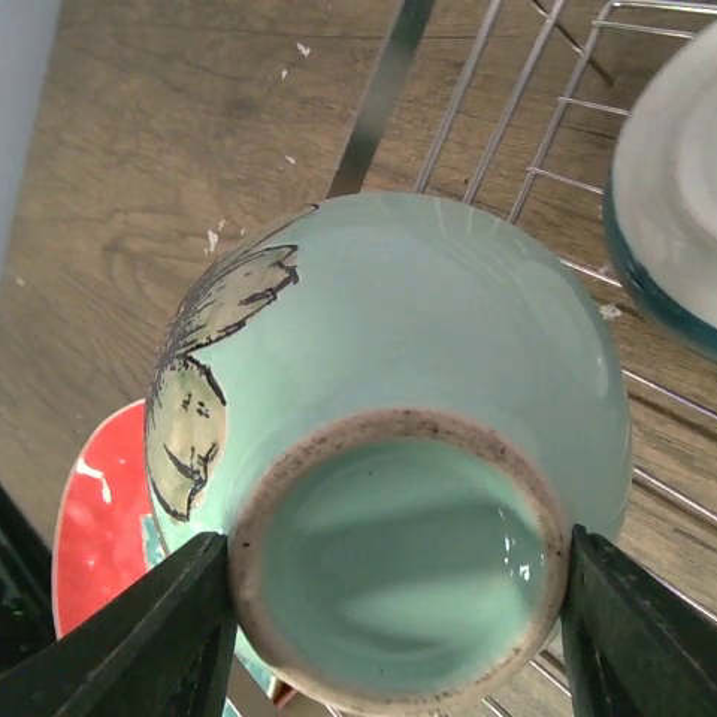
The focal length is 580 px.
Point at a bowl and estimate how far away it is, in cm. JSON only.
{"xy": [387, 404], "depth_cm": 8.5}
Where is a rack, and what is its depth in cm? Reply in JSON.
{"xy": [643, 26], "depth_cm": 24.6}
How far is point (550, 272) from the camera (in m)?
0.113
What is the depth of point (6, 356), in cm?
61.5
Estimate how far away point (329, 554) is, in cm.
9.0
